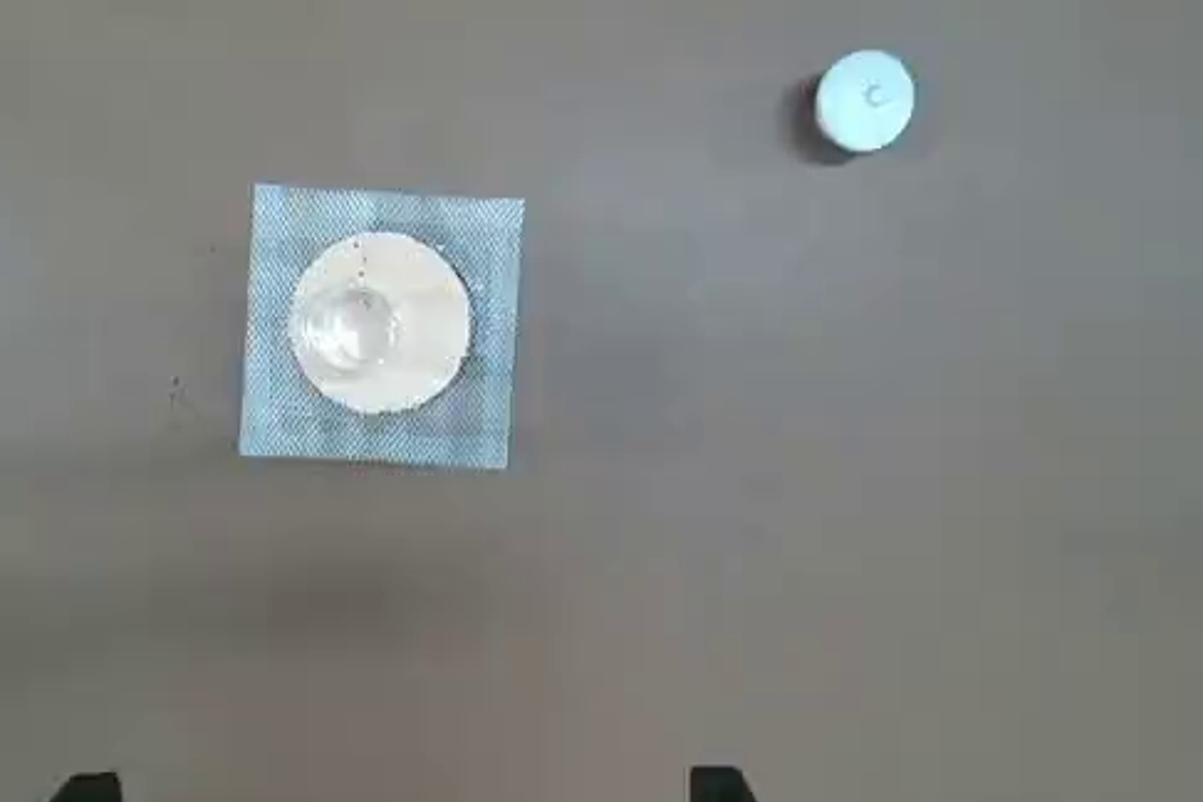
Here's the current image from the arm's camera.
the round beige disc real width ... 81 millimetres
distance from camera to the small white cap near (870, 90) ... 514 millimetres
the small white cap near (870, 90) physical width ... 51 millimetres
